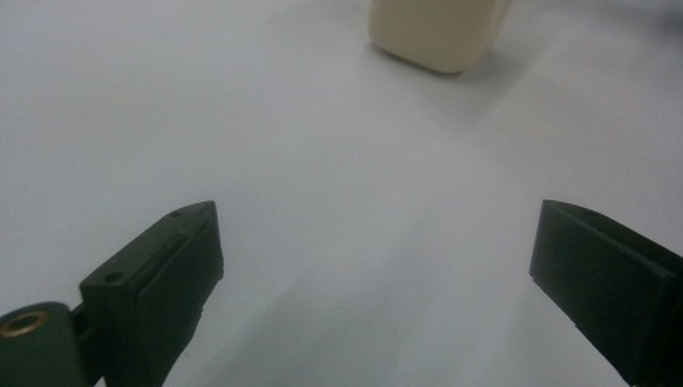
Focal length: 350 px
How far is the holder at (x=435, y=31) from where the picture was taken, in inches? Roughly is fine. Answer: 8 in
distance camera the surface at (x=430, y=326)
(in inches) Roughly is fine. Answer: 5 in
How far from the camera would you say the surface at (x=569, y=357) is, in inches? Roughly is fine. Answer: 5 in
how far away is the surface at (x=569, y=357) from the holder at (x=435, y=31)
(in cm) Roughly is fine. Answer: 18 cm
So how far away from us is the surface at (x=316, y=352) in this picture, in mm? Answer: 121 mm
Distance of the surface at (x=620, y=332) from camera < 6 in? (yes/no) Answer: yes
